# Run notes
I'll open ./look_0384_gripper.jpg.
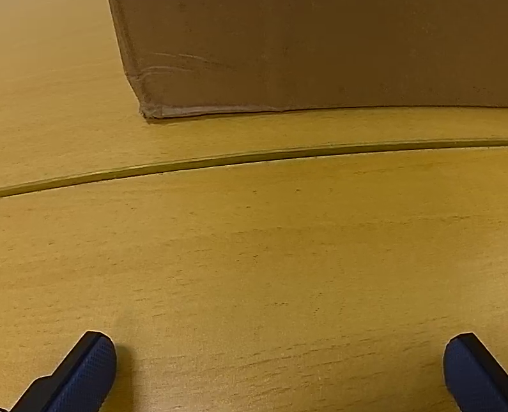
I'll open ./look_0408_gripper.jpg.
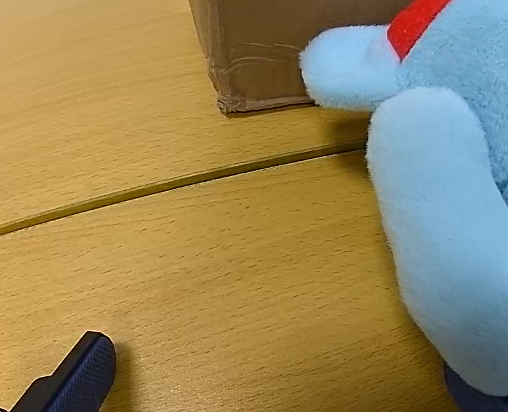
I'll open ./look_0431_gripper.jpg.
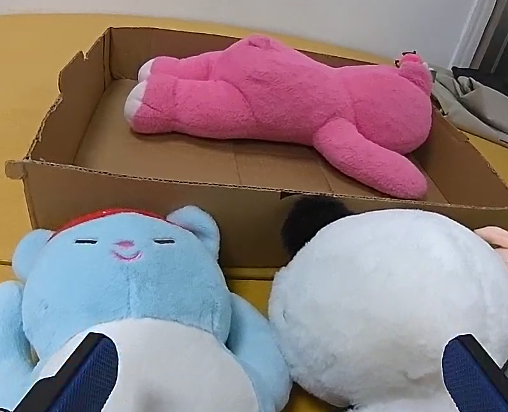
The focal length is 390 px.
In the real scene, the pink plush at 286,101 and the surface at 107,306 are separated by 0.294 m, point to point.
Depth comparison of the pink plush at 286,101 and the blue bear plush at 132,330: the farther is the pink plush.
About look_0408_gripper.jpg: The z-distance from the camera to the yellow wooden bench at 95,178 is 0.155 m.
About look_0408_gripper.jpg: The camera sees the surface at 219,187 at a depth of 0.149 m.
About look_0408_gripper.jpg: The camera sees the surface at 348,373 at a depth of 0.103 m.
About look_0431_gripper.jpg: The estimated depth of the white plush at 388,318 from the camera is 0.175 m.
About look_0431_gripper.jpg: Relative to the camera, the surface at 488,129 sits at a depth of 0.702 m.
